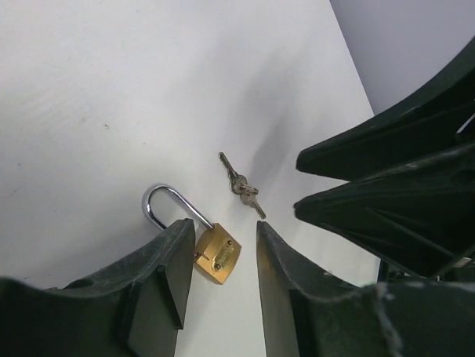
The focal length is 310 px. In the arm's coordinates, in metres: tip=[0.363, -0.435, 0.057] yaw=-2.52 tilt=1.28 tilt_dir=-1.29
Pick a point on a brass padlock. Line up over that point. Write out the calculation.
Brass padlock: at (217, 250)
Spot straight below the gripper: (170, 230)
Error right in the picture ≈ 0.030 m
Error up in the picture ≈ -0.010 m
Picture right, in the arm's axes = (cos(yaw), sin(yaw)) = (cos(-2.52), sin(-2.52)) = (-0.813, -0.582)
Picture up, in the arm's axes = (-sin(yaw), cos(yaw)) = (0.582, -0.813)
Move = error right × picture right + error up × picture up = 0.030 × (-0.813, -0.582) + (-0.010) × (0.582, -0.813) = (-0.030, -0.009) m
New position = tip + move = (0.363, -0.435) + (-0.030, -0.009) = (0.333, -0.444) m
Length of the move = √((-0.030)² + (-0.009)²) = 0.031 m
Lined up already (within 0.02 m)? 0.031 ≥ 0.02, so no
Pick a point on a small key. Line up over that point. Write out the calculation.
Small key: at (248, 199)
Spot straight below the gripper: (170, 230)
Error right in the picture ≈ 0.068 m
Error up in the picture ≈ 0.029 m
Picture right, in the arm's axes = (cos(yaw), sin(yaw)) = (cos(-2.52), sin(-2.52)) = (-0.813, -0.582)
Picture up, in the arm's axes = (-sin(yaw), cos(yaw)) = (0.582, -0.813)
Move = error right × picture right + error up × picture up = 0.068 × (-0.813, -0.582) + 0.029 × (0.582, -0.813) = (-0.038, -0.063) m
New position = tip + move = (0.363, -0.435) + (-0.038, -0.063) = (0.325, -0.498) m
Length of the move = √((-0.038)² + (-0.063)²) = 0.074 m
Lined up already (within 0.02 m)? 0.074 ≥ 0.02, so no
